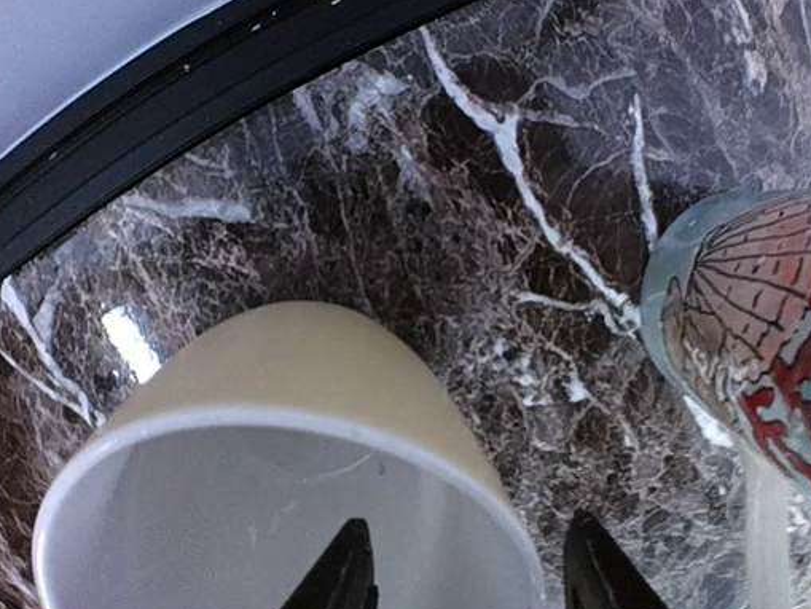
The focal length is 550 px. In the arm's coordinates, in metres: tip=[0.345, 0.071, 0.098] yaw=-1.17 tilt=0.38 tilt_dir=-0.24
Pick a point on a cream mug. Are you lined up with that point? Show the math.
Cream mug: pixel (278, 479)
Where the gripper would land: (410, 394)
Error right in the image ≈ -0.044 m
Error up in the image ≈ -0.023 m
Image right, in the arm's axes = (cos(yaw), sin(yaw)) = (cos(-1.17), sin(-1.17)) = (0.390, -0.921)
Image up, in the arm's axes = (-sin(yaw), cos(yaw)) = (0.921, 0.390)
Move = error right * image right + error up * image up = -0.044 * (0.390, -0.921) + (-0.023) * (0.921, 0.390) = (-0.038, 0.032) m
New position = tip + move = (0.345, 0.071) + (-0.038, 0.032) = (0.307, 0.103) m
Length of the move = sqrt((-0.038)^2 + 0.032^2) = 0.050 m
Lined up (within 0.02 m)? 0.050 >= 0.02, so no
